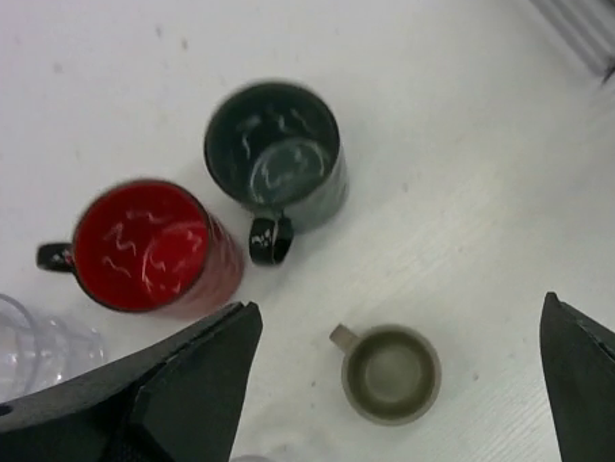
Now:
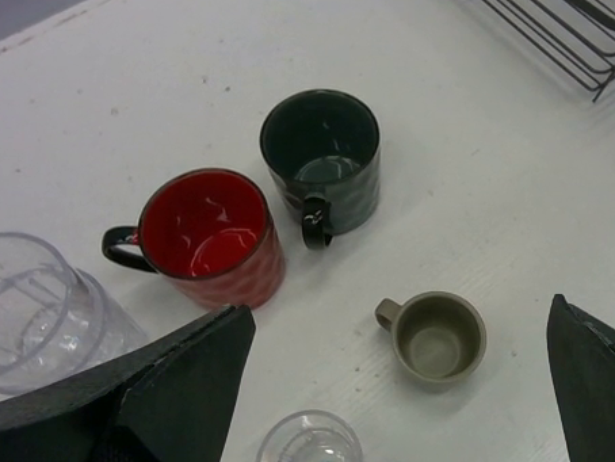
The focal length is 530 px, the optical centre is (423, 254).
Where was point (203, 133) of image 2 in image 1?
[157, 102]
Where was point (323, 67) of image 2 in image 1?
[294, 21]
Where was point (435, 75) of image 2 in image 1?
[423, 37]
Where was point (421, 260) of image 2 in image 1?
[388, 267]
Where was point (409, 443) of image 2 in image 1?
out of view
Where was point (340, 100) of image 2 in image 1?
[293, 97]
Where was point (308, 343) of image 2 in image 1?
[264, 353]
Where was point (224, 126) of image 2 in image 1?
[180, 94]
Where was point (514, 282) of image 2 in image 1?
[485, 298]
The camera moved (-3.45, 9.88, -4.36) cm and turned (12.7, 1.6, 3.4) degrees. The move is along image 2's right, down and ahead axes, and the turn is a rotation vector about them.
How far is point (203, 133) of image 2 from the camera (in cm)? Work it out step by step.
Same point in image 1: (157, 102)
Lens distortion: small
Without the rotation = (157, 102) rotated by (-12.7, -1.6, -3.4) degrees = (143, 238)
Parallax in y = 238 - 133 = 105 px
Pixels from centre = 238 - 254 = -16 px
Depth = (focal length · move down - pixels from centre · move ahead) / parallax = (530 · 9.88 - (-16) · (-4.36)) / 105 = (5236.4 - 69.76) / 105 = 5166.64 / 105 = 49.2 cm
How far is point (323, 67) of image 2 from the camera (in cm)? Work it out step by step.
Same point in image 1: (294, 21)
Lens distortion: small
Without the rotation = (294, 21) rotated by (-12.7, -1.6, -3.4) degrees = (278, 157)
Parallax in y = 157 - 67 = 90 px
Pixels from centre = 157 - 254 = -97 px
Depth = (focal length · move down - pixels from centre · move ahead) / parallax = (530 · 9.88 - (-97) · (-4.36)) / 90 = (5236.4 - 422.92) / 90 = 4813.48 / 90 = 53.5 cm
